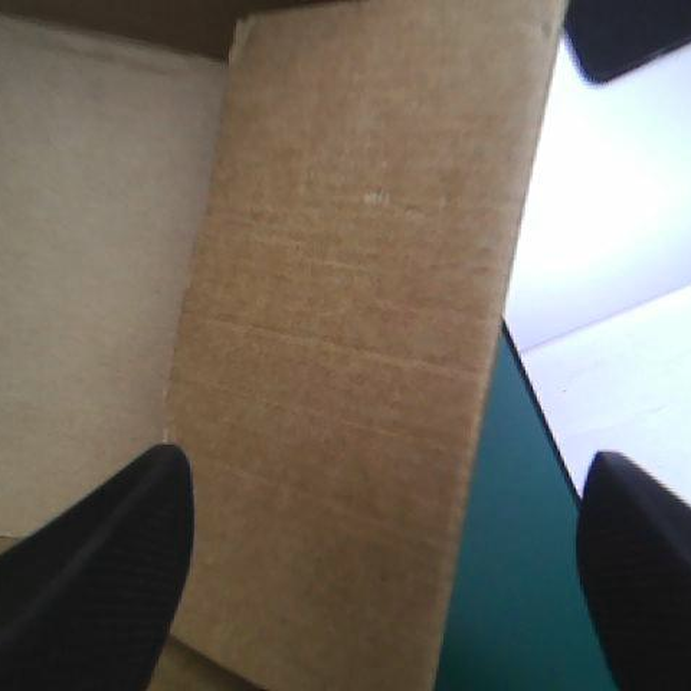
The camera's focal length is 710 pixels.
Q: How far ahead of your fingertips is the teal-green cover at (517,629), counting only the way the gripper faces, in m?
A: 0.115m.
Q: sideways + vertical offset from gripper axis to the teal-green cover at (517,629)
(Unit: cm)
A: Right 5.2cm and down 14.2cm.
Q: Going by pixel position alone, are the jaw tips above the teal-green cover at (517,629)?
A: Yes.
